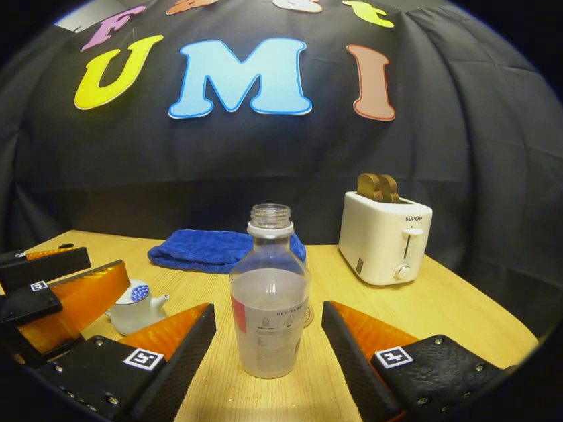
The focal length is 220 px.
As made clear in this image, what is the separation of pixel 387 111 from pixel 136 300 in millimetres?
730

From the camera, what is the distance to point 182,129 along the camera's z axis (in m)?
0.44

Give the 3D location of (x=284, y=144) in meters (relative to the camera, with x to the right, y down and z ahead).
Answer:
(0.008, -0.180, 0.487)

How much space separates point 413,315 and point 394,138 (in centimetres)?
51.6

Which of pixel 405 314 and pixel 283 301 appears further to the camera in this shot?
pixel 405 314

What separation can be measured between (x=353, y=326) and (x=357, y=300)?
234 mm

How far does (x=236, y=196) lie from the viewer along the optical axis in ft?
1.65

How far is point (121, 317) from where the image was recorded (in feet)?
0.52

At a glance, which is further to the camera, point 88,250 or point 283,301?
point 88,250

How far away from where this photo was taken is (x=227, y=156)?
1.555 ft

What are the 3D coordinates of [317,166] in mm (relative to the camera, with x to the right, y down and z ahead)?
(90, -124, 511)

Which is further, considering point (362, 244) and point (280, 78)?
point (280, 78)

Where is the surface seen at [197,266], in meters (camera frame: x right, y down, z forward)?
(-0.159, 0.121, 0.372)

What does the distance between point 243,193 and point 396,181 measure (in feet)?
1.40

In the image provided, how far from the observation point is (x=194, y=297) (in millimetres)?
290

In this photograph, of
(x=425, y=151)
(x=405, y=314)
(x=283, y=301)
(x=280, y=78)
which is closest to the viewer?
(x=283, y=301)

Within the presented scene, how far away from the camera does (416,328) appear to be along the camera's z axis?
0.689 feet

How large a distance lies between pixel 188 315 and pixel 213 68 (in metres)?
0.60

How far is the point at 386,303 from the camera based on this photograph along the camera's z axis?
283 mm

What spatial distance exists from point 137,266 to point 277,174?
1.303ft

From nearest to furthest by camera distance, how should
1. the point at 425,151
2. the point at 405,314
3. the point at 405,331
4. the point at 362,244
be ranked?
the point at 405,331 → the point at 405,314 → the point at 362,244 → the point at 425,151

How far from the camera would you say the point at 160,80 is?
1.302 feet

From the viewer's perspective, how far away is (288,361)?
0.471 ft
